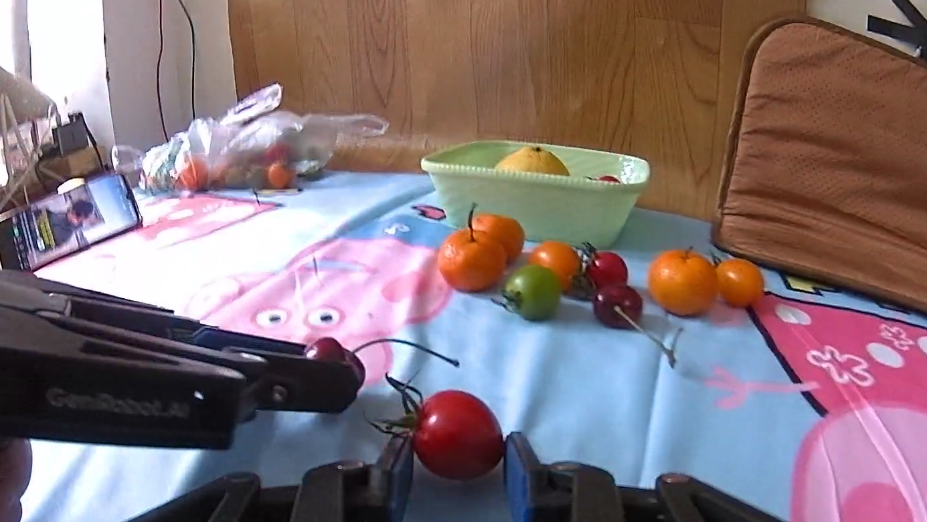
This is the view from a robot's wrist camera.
Prompt: Suppose a leash fixed at the camera lets a toy go as far as the red tomato at 458,439 at most. Could the toy get to the phone at 60,224?
Response: no

Prompt: If you flipped this picture across its vertical axis, on which side of the phone at 60,224 would the yellow fruit at 536,160 be: left or right?
Response: left

Prompt: Moving at the same steady speed straight from the camera, which could the gripper reach last, the red tomato at 458,439 or the phone at 60,224?
Response: the phone

Prompt: Would it be a mistake to describe the yellow fruit at 536,160 as being to the right of the phone at 60,224 in this photo?
Response: no

